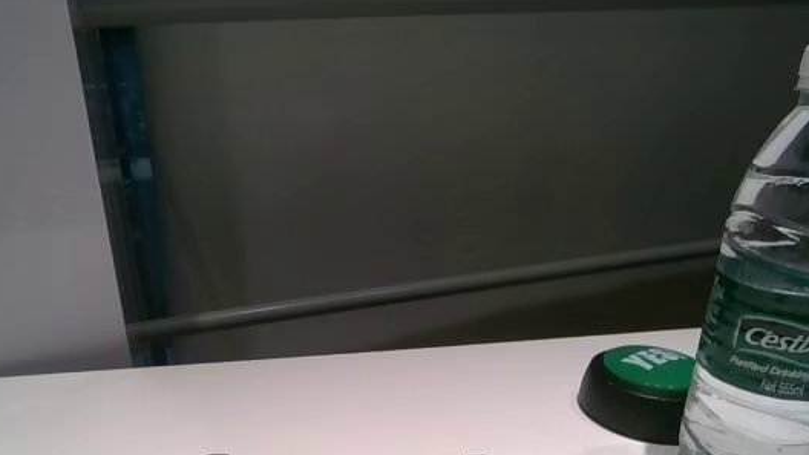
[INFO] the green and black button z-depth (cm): 36.5
